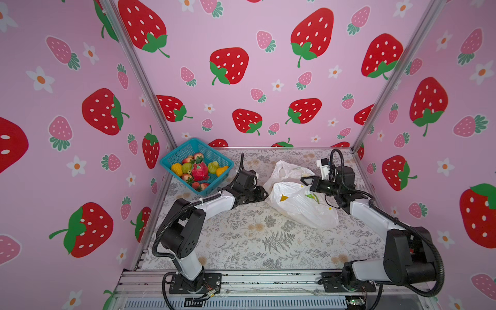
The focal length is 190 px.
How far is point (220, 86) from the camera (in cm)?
95.3
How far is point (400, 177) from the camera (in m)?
0.889
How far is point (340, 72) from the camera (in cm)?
91.0
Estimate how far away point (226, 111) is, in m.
1.077
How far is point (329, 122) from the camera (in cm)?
113.6
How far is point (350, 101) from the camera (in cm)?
102.9
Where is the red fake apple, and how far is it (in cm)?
(186, 160), 111.0 cm
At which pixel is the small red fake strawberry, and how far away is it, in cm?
(188, 178), 102.4 cm
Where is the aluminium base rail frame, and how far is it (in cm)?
(308, 289), 74.5 cm
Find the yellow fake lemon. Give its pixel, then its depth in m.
(177, 168), 1.067 m
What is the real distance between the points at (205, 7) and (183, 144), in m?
0.677
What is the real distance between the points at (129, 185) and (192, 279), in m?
0.490
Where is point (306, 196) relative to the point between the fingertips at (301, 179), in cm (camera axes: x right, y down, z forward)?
0.8, 6.9, -6.3
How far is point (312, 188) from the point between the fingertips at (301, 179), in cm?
9.7
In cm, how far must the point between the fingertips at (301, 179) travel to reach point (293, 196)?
12.4
